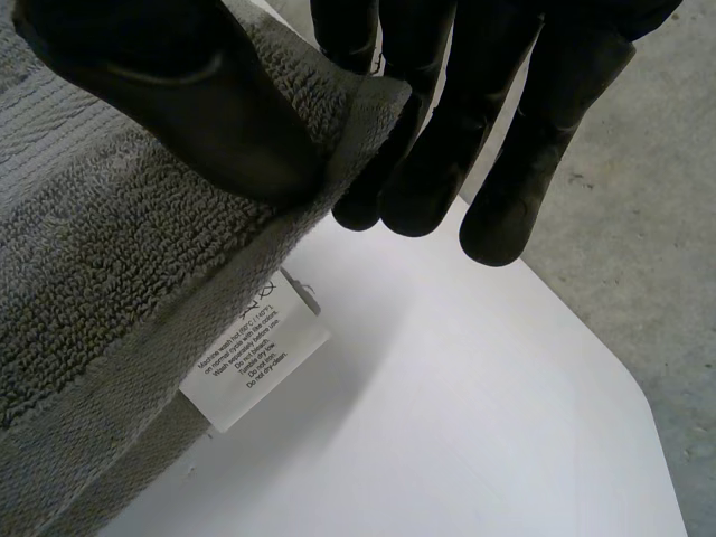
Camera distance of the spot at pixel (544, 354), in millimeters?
374 millimeters
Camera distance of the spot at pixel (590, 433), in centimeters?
33.3 centimeters
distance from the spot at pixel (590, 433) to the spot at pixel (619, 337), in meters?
0.230 meters
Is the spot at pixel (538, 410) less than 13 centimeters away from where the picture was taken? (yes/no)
no
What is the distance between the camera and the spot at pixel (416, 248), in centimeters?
35.2 centimeters
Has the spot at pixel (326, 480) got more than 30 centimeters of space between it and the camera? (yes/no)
no
